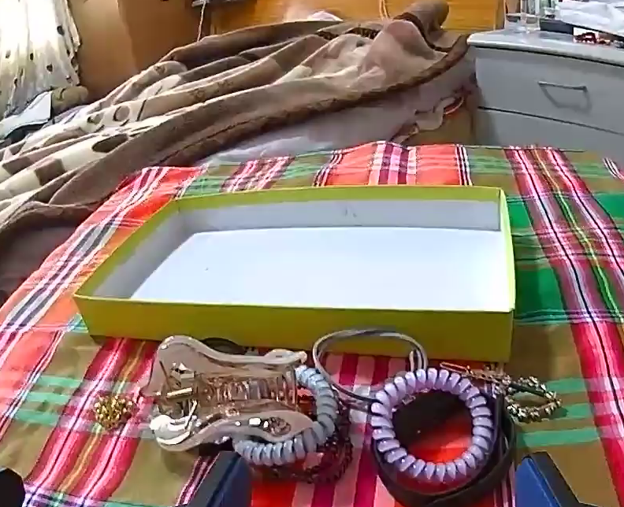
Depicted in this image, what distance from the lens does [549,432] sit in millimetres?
192

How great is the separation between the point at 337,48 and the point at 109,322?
1.081 metres

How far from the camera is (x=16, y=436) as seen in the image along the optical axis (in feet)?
0.813

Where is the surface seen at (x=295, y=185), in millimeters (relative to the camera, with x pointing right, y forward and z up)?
(-17, 457, 65)

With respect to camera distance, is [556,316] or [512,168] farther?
[512,168]

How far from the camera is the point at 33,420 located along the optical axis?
258 millimetres

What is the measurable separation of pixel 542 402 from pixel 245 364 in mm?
141

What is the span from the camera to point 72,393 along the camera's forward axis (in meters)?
0.275

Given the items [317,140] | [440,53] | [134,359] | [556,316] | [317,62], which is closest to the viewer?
[556,316]

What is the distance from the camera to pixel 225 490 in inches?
3.76

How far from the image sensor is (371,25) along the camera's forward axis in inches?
47.17

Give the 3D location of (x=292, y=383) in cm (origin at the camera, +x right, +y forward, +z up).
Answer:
(-0.8, 19.0, -5.2)

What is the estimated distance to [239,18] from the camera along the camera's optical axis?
197.3cm

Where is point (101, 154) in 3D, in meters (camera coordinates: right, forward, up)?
(-0.434, 0.922, 0.215)

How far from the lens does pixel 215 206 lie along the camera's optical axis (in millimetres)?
418

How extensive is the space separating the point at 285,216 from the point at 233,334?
0.480 feet

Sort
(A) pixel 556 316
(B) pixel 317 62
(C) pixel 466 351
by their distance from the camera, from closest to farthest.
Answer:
(C) pixel 466 351, (A) pixel 556 316, (B) pixel 317 62

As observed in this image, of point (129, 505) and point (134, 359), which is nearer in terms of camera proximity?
point (129, 505)

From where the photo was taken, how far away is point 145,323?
11.50 inches

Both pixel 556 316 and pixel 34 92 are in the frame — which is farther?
pixel 34 92

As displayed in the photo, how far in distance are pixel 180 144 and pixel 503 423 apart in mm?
653

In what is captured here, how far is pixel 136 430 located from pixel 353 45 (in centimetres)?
115.4

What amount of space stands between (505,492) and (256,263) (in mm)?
240
